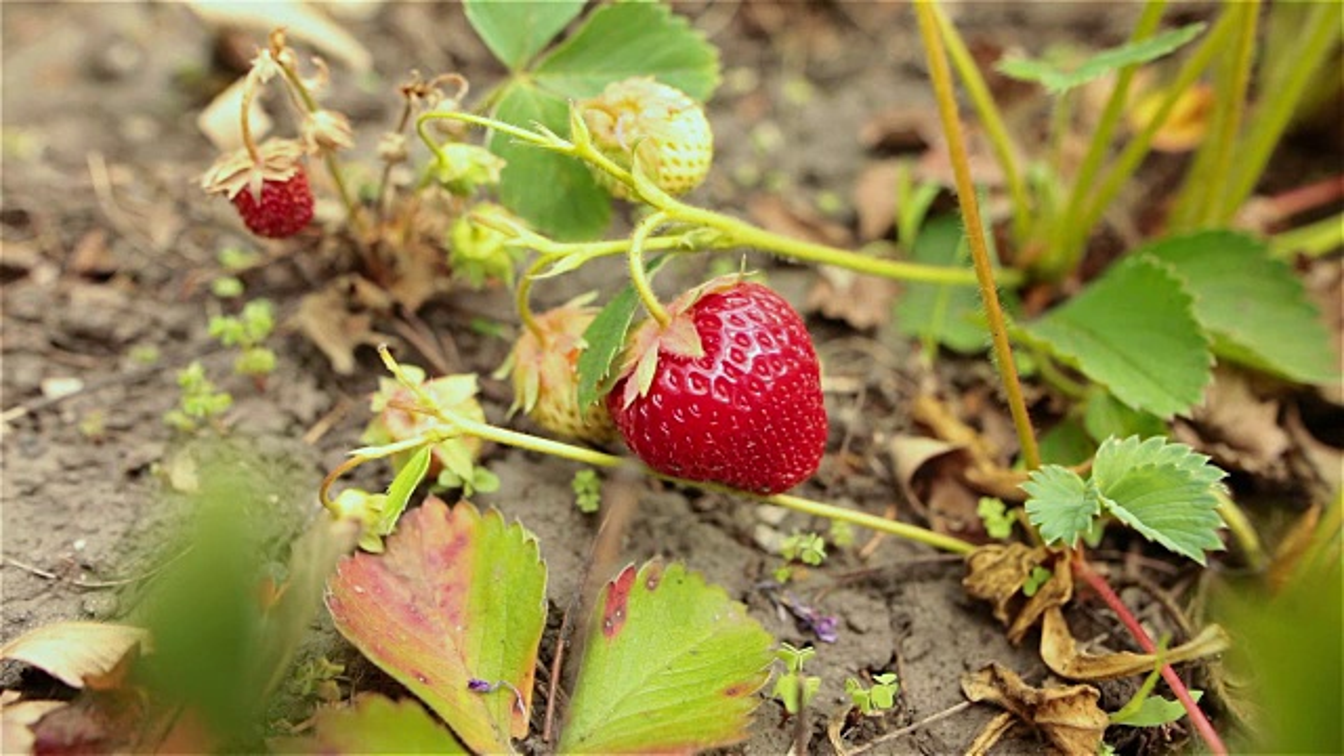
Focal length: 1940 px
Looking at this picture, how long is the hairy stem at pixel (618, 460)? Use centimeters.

9.3 cm.

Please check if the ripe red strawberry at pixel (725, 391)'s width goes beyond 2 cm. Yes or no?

Yes.

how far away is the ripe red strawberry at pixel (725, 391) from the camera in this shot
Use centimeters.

28.1 cm.

